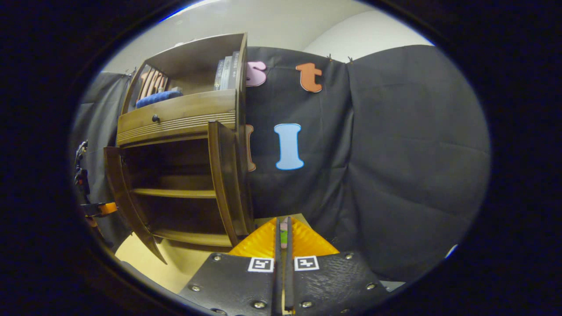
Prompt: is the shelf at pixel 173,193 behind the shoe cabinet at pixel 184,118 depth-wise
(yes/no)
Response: yes

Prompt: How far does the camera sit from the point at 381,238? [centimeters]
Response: 56.7 cm

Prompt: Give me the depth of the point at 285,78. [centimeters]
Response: 73.4 cm

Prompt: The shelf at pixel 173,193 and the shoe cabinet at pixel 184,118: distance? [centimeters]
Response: 33.3 cm

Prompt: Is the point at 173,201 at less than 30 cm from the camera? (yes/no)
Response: no

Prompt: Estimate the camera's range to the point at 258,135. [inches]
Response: 29.8 in

